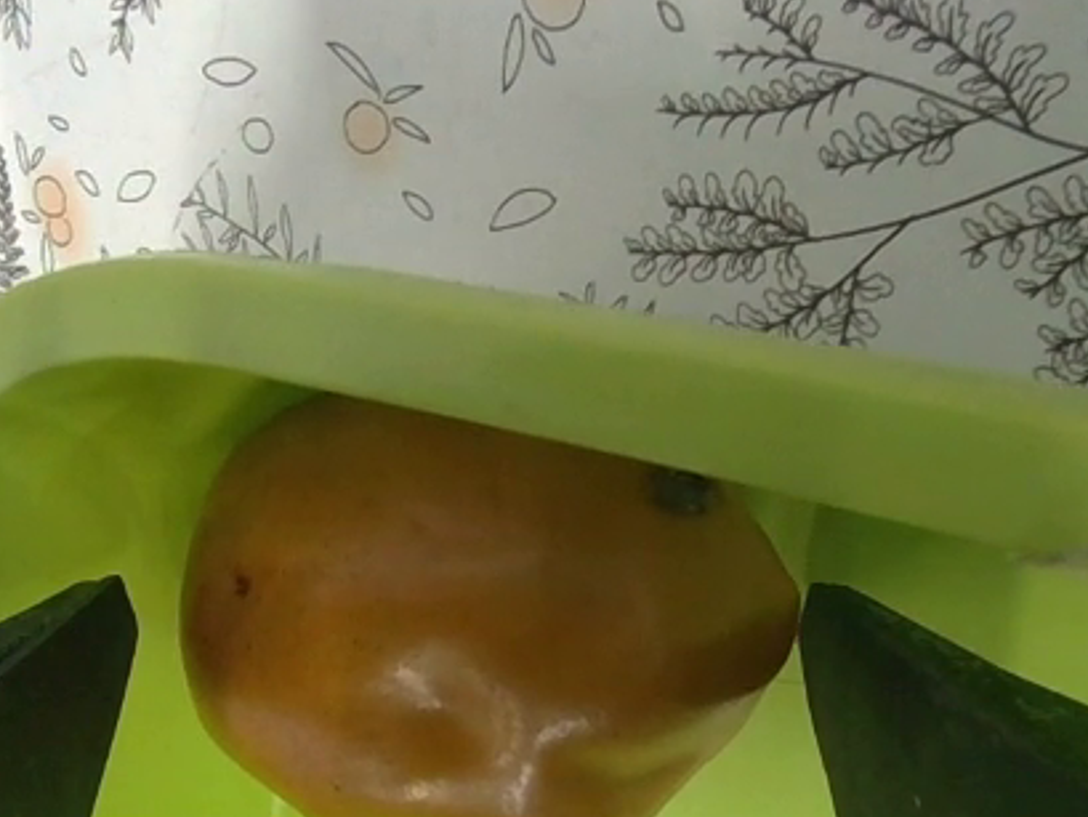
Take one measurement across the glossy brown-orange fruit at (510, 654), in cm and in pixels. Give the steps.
Real span ≈ 7.4 cm
Edges: (184, 582), (753, 709)
Span in the image = √((753 − 184)² + (709 − 582)²) = 583 px
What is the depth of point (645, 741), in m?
0.132
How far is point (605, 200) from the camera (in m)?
0.158
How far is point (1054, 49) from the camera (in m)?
0.123
